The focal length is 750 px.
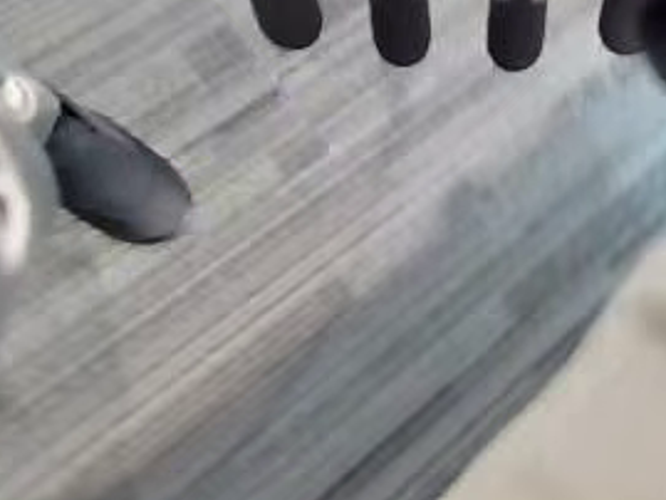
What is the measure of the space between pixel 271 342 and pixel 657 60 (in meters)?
0.53

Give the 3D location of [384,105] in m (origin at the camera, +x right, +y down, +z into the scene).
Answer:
(0.040, -0.116, 0.596)

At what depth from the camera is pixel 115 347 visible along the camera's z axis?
0.57 metres

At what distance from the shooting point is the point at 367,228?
0.59 metres

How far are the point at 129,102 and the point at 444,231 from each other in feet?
0.82

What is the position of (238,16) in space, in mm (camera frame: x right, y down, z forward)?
(-72, -179, 582)

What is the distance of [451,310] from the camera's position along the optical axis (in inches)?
23.54

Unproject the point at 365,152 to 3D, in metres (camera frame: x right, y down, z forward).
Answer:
(0.024, -0.077, 0.592)

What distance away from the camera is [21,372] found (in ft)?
1.84

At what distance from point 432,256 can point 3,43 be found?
13.17 inches

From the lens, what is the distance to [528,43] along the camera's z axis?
0.19 metres

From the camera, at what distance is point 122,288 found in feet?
1.87

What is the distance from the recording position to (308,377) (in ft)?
1.91

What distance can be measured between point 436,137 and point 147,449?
0.30 metres

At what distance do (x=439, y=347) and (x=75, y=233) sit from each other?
270mm

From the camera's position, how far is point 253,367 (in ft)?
1.90

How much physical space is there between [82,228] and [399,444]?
0.27 m

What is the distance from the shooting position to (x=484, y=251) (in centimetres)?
60.3
